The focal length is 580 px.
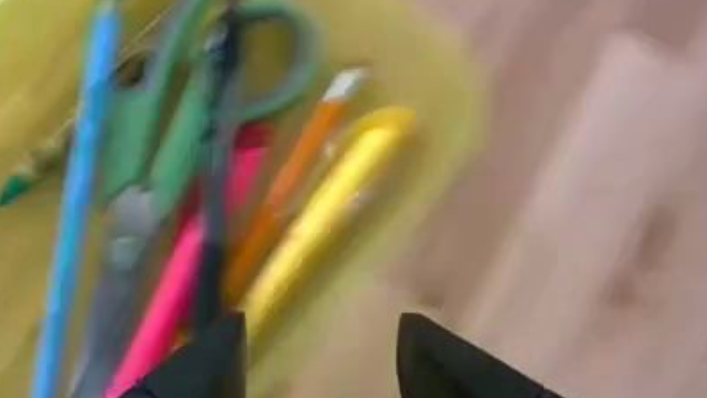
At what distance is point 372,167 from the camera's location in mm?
207

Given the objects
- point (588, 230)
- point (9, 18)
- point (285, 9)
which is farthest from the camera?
point (588, 230)

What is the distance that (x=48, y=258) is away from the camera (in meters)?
0.182

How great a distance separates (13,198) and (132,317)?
0.058 meters

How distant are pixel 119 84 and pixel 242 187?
54mm

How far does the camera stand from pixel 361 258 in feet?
0.688

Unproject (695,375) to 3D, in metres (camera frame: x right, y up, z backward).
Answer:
(0.130, -0.068, -0.232)

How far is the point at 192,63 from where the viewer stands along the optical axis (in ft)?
0.640

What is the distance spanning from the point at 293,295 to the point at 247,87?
0.075m

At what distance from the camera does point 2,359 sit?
172mm

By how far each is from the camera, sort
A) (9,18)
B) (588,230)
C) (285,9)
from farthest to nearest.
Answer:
(588,230), (285,9), (9,18)

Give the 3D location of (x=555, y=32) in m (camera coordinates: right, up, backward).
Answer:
(0.079, 0.066, -0.247)

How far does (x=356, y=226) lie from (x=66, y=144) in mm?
106

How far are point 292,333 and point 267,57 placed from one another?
98mm

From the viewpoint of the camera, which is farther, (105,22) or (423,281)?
(423,281)

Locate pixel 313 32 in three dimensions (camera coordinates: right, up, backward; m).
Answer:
(-0.015, 0.058, -0.207)

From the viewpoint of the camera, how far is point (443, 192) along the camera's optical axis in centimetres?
22.2

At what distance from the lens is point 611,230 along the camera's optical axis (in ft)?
0.773

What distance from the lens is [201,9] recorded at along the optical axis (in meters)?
0.196

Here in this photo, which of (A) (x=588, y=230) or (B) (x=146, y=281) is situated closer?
(B) (x=146, y=281)

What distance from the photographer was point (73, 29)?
0.651ft

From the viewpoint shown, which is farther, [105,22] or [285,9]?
[285,9]

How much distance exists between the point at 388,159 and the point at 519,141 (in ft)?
0.182
